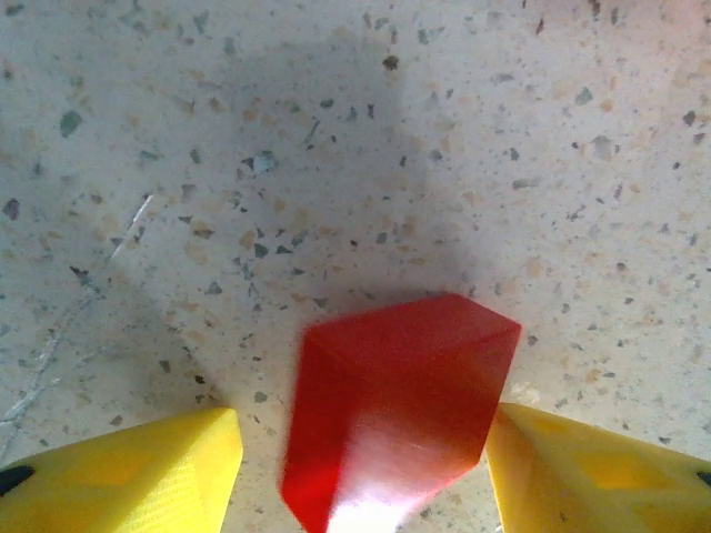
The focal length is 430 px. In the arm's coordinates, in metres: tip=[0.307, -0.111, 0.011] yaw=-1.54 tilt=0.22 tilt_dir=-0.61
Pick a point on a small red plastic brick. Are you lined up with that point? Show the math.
Small red plastic brick: pixel (394, 411)
Going straight down, the gripper lands at: (361, 424)
Gap right in the picture ≈ 0.003 m
Gap up in the picture ≈ 0.019 m
Picture right, in the arm's axes = (cos(yaw), sin(yaw)) = (cos(-1.54), sin(-1.54)) = (0.031, -1.000)
Picture up, in the arm's axes = (-sin(yaw), cos(yaw)) = (1.000, 0.031)
Move = gap right * picture right + gap up * picture up = 0.003 * (0.031, -1.000) + 0.019 * (1.000, 0.031) = (0.019, -0.002) m
New position = tip + move = (0.307, -0.111) + (0.019, -0.002) = (0.326, -0.113) m
Length of the move = sqrt(0.019^2 + (-0.002)^2) = 0.019 m
Lined up (within 0.02 m)? 0.019 < 0.02, so yes
